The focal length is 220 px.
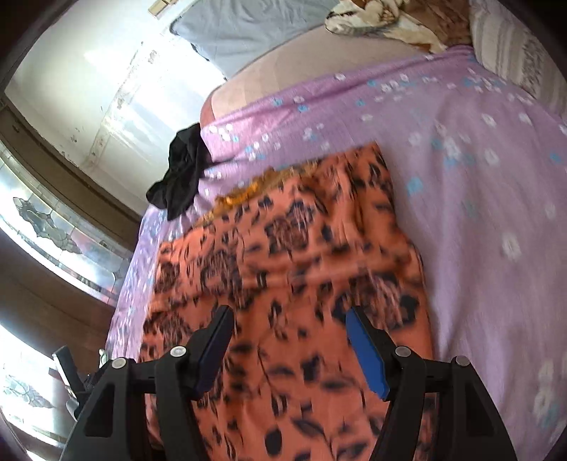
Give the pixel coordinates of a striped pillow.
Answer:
[513, 46]

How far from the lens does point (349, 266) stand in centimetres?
19.1

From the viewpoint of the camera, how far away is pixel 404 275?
0.160m

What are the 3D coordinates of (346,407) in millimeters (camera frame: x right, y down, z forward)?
(45, 120, 130)

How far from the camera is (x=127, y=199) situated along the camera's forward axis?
3.540 ft

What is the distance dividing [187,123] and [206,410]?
102.4 centimetres

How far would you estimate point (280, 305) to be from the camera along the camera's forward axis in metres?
0.225

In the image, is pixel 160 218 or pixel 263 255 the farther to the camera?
pixel 160 218

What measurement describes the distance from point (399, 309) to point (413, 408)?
116mm

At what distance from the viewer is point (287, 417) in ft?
0.489

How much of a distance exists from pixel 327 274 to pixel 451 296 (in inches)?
4.56

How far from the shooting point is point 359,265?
18.5cm

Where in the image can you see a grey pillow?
(247, 32)

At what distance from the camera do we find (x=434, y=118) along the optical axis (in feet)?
0.742

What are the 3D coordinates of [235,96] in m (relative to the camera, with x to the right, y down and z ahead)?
(-0.144, -0.425, 0.485)

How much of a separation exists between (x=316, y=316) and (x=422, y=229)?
5.19 inches

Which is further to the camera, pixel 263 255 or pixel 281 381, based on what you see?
pixel 263 255

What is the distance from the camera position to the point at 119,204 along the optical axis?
102.3cm
